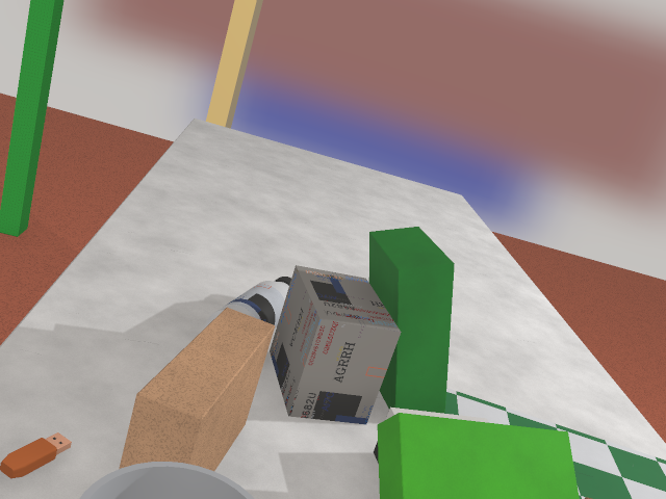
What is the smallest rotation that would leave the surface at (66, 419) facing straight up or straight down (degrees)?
0°
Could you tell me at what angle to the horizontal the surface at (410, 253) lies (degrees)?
18°
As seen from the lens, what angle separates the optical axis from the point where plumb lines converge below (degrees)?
71°
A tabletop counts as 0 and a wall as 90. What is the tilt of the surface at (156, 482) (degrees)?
90°
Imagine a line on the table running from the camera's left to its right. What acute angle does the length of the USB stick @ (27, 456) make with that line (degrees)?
62°
